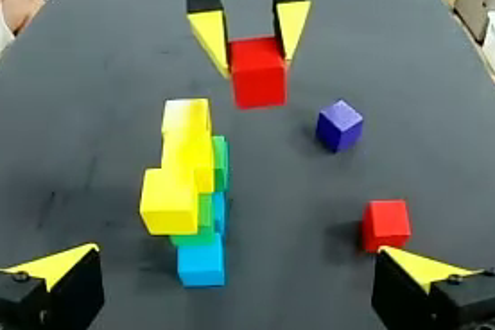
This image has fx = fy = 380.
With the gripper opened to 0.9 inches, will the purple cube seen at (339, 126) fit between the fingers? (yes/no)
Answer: No.
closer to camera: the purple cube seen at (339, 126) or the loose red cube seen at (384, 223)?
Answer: The loose red cube.
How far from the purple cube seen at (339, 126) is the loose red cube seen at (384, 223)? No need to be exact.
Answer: Approximately 4 inches.
